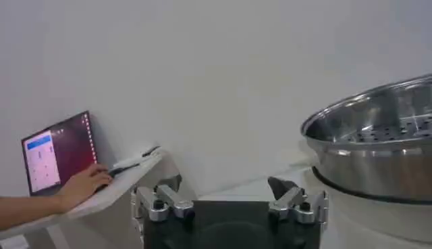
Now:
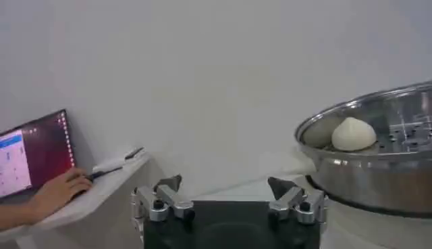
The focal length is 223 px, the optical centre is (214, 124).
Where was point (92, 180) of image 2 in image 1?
[112, 176]
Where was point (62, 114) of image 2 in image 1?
[85, 115]
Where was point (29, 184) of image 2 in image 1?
[58, 180]
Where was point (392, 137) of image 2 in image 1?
[403, 129]
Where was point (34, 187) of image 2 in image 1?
[62, 182]
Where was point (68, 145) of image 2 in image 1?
[91, 143]
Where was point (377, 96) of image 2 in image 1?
[385, 89]
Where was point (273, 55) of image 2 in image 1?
[283, 52]
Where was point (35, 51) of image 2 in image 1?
[60, 57]
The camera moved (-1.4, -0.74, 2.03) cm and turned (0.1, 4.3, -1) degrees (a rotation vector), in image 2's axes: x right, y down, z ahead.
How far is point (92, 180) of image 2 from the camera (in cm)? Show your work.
Match in image 1: (112, 176)
Lens distortion: small
Without the rotation = (112, 176) rotated by (-0.1, -4.3, 1) degrees = (90, 176)
Disparity in y = 176 - 180 = -4 px, too small to triangulate
Estimated depth: about 65.9 cm
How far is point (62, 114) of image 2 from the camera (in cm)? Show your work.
Match in image 1: (85, 115)
Lens distortion: small
Without the rotation = (85, 115) rotated by (-0.1, -4.3, 1) degrees = (62, 112)
Disparity in y = 112 - 114 = -2 px, too small to triangulate
Estimated depth: about 79.0 cm
